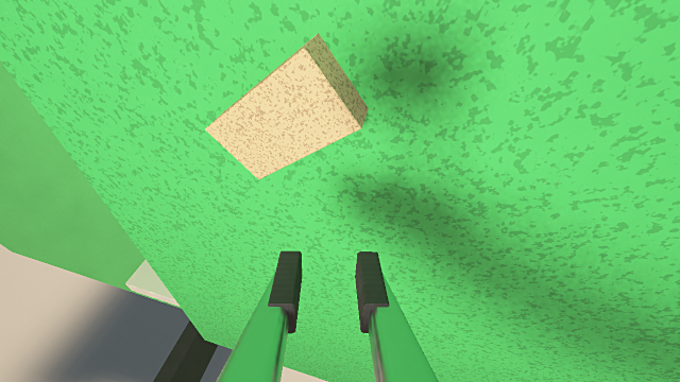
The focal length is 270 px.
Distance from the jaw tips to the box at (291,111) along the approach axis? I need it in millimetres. About 101 mm.
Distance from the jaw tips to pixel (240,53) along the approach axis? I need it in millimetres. About 133 mm.
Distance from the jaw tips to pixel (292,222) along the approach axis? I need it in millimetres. About 185 mm.
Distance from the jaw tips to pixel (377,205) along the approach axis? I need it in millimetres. About 143 mm.
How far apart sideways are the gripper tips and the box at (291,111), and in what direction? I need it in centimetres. 2.5 cm left.
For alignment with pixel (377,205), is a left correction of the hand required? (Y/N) N.
